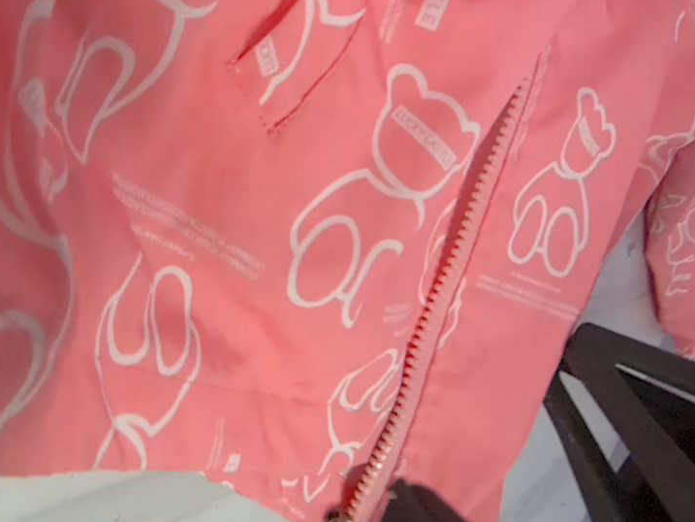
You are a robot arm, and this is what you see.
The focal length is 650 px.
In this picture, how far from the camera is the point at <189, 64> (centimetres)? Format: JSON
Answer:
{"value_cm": 12.7}
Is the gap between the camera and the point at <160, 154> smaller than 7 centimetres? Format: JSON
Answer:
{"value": false}
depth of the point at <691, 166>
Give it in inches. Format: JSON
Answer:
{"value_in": 19.2}
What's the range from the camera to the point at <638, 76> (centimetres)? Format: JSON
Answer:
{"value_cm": 29.5}
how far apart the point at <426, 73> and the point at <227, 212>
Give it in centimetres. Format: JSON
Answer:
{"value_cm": 6.8}
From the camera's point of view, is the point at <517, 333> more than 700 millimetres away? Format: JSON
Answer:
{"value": false}
